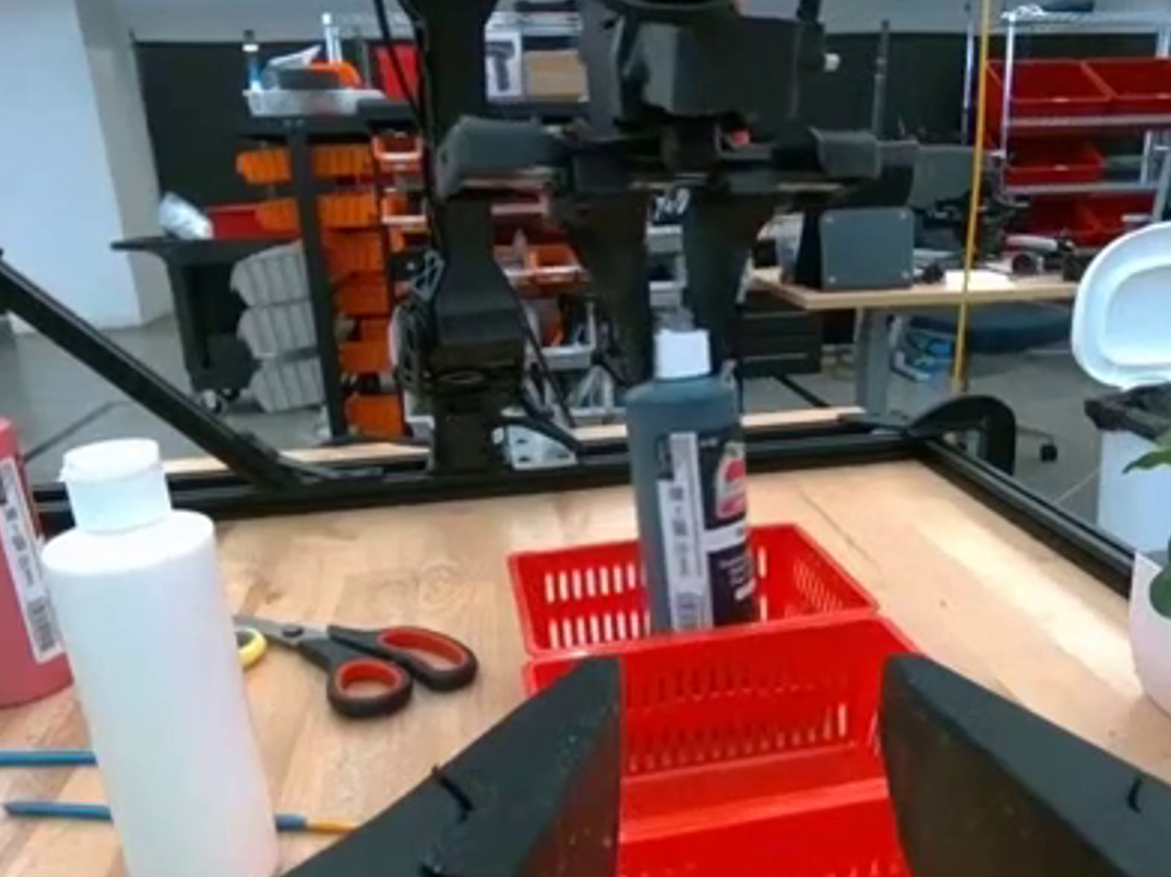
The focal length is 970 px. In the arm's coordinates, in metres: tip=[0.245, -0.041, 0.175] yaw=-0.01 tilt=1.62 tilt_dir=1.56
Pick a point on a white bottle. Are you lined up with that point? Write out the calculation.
White bottle: pixel (133, 576)
Where the gripper would land if lowered vertically: below the picture
Offset right in the picture ≈ -0.169 m
Offset up in the picture ≈ 0.171 m
Picture right, in the arm's axes = (cos(yaw), sin(yaw)) = (cos(-0.01), sin(-0.01)) = (1.000, -0.010)
Picture up, in the arm's axes = (-sin(yaw), cos(yaw)) = (0.010, 1.000)
Move = offset right · picture right + offset up · picture up = -0.169 · (1.000, -0.010) + 0.171 · (0.010, 1.000) = (-0.167, 0.173) m
Target = tip + move = (0.245, -0.041) + (-0.167, 0.173) = (0.078, 0.132) m
Distance to move = √((-0.167)² + 0.173²) = 0.240 m
Lined up (within 0.02 m)? 0.240 ≥ 0.02, so no
